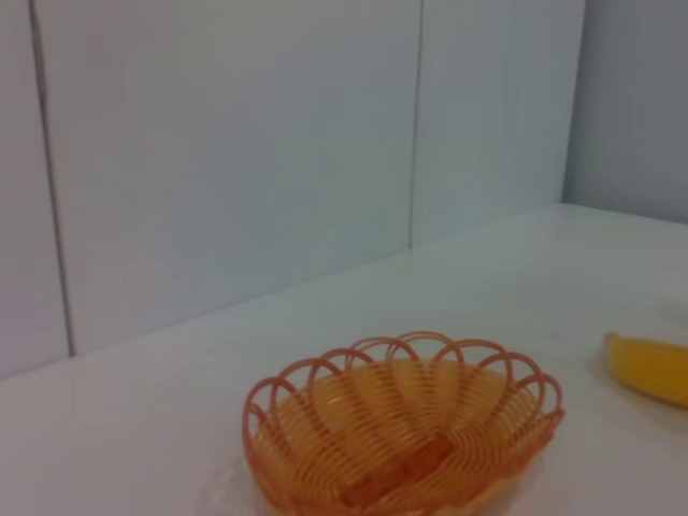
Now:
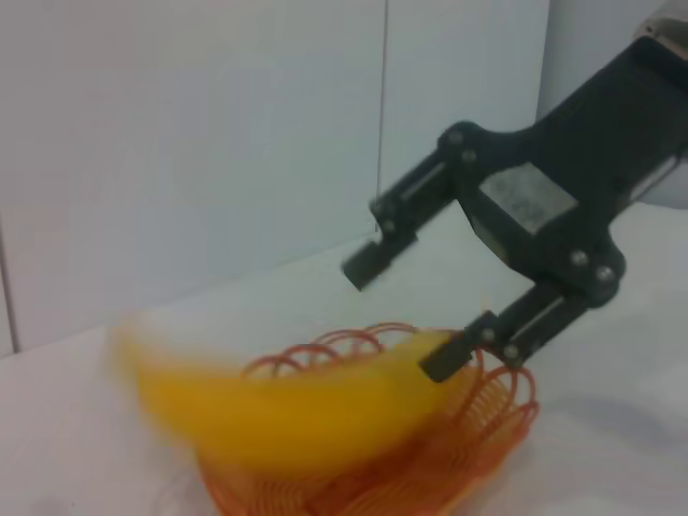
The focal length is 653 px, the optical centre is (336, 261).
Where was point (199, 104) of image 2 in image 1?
[245, 127]
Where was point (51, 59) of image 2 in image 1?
[113, 85]
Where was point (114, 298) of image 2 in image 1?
[163, 307]
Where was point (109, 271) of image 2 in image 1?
[159, 282]
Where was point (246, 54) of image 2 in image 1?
[290, 80]
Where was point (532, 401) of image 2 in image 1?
[558, 409]
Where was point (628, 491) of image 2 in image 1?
[651, 498]
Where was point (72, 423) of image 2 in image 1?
[125, 420]
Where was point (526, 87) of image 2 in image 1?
[559, 112]
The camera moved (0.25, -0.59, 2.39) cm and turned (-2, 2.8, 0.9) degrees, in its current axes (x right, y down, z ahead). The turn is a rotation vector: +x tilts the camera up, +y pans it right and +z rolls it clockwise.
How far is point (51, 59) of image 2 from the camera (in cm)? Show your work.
Same point in image 1: (113, 85)
Lens distortion: small
With the camera's turn undone = (113, 85) rotated by (2, -2.8, -0.9) degrees = (71, 61)
Parallax in x = 71 - 51 = 20 px
Pixels from centre = 71 - 336 = -265 px
Depth = (focal length * move right - pixels from centre * move ahead) / parallax = (653 * 0.25 - (-265) * 2.39) / 20 = (163.25 - (-633.35)) / 20 = 796.6 / 20 = 39.8 cm
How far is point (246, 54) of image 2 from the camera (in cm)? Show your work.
Same point in image 1: (290, 80)
Lens distortion: small
With the camera's turn undone = (290, 80) rotated by (2, -2.8, -0.9) degrees = (254, 55)
Parallax in x = 254 - 246 = 8 px, too small to triangulate
Estimated depth: about 51.7 cm
